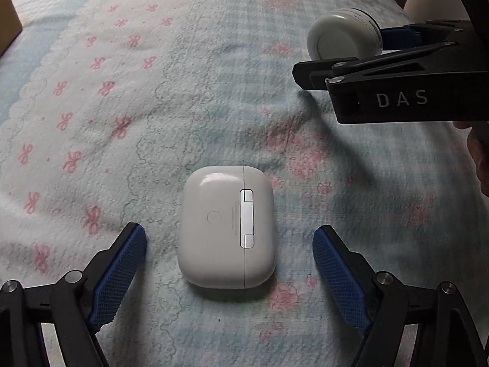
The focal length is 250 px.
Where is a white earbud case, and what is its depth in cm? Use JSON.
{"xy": [226, 226], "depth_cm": 9.5}
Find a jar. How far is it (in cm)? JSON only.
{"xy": [341, 35], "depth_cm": 13.8}
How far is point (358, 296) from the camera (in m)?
0.062
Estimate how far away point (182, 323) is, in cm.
8.7
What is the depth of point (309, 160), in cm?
12.9
